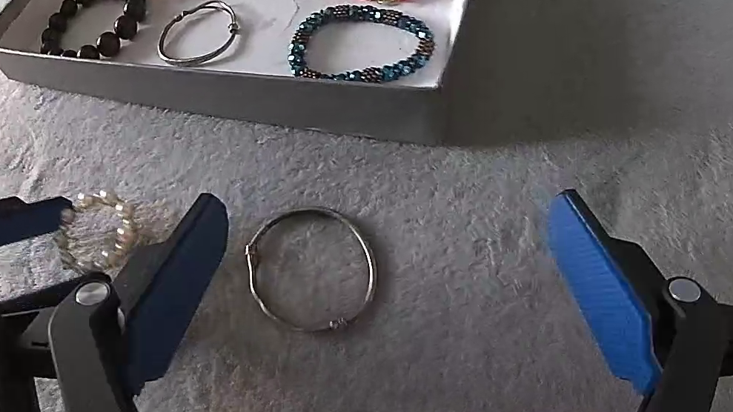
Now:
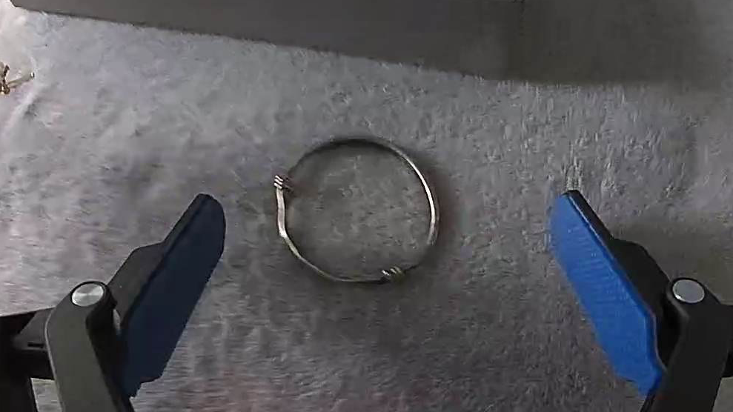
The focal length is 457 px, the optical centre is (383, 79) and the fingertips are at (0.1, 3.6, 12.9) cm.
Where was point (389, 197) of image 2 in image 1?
[336, 260]
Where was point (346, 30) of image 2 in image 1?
[297, 111]
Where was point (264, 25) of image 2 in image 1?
[227, 108]
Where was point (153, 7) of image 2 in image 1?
[132, 91]
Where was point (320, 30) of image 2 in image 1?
[275, 111]
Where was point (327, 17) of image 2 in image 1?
[280, 101]
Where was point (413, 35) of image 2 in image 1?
[351, 117]
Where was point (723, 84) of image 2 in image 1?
[655, 130]
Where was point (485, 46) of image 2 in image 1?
[417, 120]
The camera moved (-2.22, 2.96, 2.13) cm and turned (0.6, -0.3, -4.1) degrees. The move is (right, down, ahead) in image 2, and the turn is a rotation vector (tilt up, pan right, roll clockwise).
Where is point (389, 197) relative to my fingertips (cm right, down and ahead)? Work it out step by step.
Match in image 1: (336, 260)
Lens distortion: too large to triangulate
Depth by eye ≈ 12.9 cm
Right of the camera = (x - centre x) × depth / focal length = (389 - 383) × 12.9 / 457 = 0.2 cm
Down from the camera = (y - centre y) × depth / focal length = (197 - 79) × 12.9 / 457 = 3.3 cm
From the fingertips = (right, down, depth) - fingertips = (0.2, 3.3, 12.9) - (0.1, 3.6, 12.9) = (0.1, -0.3, 0.0) cm
If I closed now, would that point be between the fingertips? yes
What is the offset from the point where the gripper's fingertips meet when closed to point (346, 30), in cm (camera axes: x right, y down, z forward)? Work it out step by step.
Match in image 1: (297, 111)
Lens distortion: small
Without the rotation = (297, 111) rotated by (-0.6, 0.3, 4.1) degrees = (297, 110)
Shift in y = 110 - 30 = 80 px
Pixels from centre = 110 - 79 = 31 px
Depth = (focal length × move down - pixels from centre × move ahead) / shift = (457 × 2.96 - 31 × 2.13) / 80 = (1352.72 - 66.03) / 80 = 1286.69 / 80 = 16.1 cm
Right of the camera = (x - centre x) × depth / focal length = (346 - 383) × 16.1 / 457 = -1.3 cm
Down from the camera = (y - centre y) × depth / focal length = (30 - 79) × 16.1 / 457 = -1.7 cm
From the fingertips = (right, down, depth) - fingertips = (-1.3, -1.7, 16.1) - (0.1, 3.6, 12.9) = (-1.4, -5.3, 3.2) cm
If I closed now, would that point be between the fingertips? no
